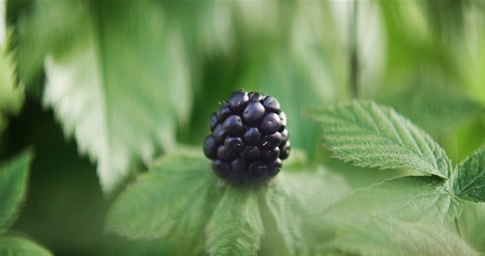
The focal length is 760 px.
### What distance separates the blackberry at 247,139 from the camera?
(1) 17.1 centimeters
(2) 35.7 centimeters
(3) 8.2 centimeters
(1)

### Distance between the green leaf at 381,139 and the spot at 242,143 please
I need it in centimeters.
3.1 centimeters.

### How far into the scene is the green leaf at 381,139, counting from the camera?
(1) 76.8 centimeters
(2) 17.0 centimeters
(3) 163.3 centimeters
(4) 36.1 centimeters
(2)

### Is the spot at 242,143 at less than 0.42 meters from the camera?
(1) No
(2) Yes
(2)

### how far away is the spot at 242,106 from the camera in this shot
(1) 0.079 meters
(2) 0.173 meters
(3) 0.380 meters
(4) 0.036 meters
(2)

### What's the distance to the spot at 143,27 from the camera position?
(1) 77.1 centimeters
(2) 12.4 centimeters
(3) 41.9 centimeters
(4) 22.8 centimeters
(4)

